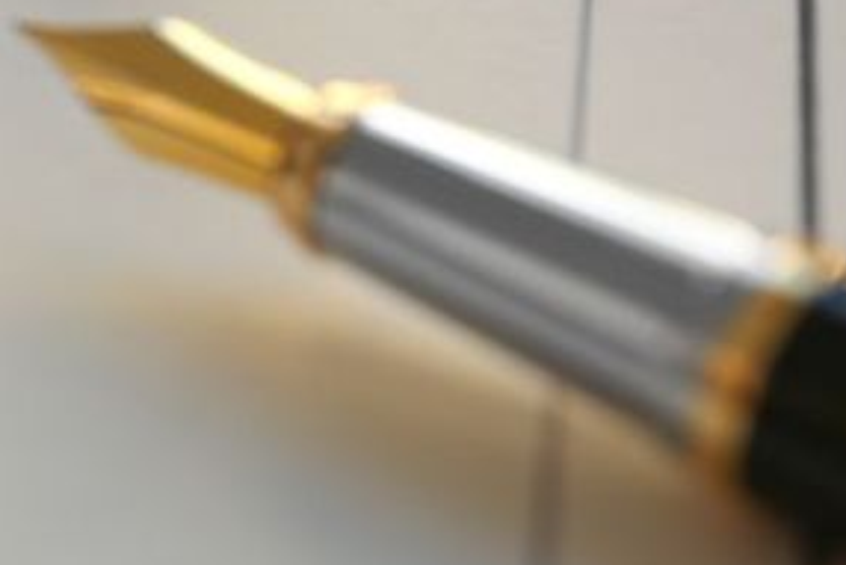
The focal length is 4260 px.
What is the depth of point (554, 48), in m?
0.257
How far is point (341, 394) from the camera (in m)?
0.231
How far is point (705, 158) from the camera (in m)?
0.247
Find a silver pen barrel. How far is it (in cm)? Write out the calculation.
Pixel: (548, 258)
Edges: (329, 164), (732, 329)
Size in pixels = sqrt((732 - 329)**2 + (329 - 164)**2) = 435 px
Actual size ~ 2.3 cm
Depth = focal length * actual size / size in pixels = 4260 * 2.3 / 435 = 22.5 cm
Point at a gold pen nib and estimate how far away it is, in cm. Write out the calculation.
Pixel: (202, 105)
Edges: (25, 28), (323, 155)
Size in pixels = sqrt((323 - 25)**2 + (155 - 28)**2) = 324 px
Actual size ~ 1.8 cm
Depth = focal length * actual size / size in pixels = 4260 * 1.8 / 324 = 23.7 cm
